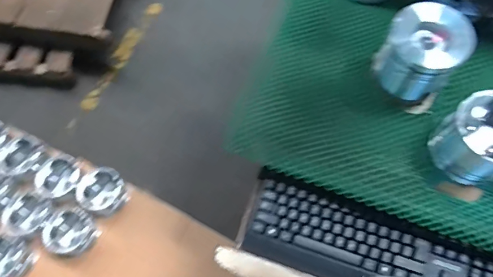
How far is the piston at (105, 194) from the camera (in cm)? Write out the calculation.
Endpoints: (75, 192), (128, 192)
Actual size ≈ 14.8 cm
Apparent size = 128 − 75 = 53 px
Focal length ≈ 410 px
Depth = focal length × actual size ÷ apparent size = 410 × 14.8 ÷ 53 = 114.5 cm
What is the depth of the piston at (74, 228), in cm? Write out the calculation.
Endpoints: (41, 232), (101, 232)
Actual size ≈ 16.2 cm
Apparent size = 101 − 41 = 60 px
Depth = focal length × actual size ÷ apparent size = 410 × 16.2 ÷ 60 = 110.7 cm
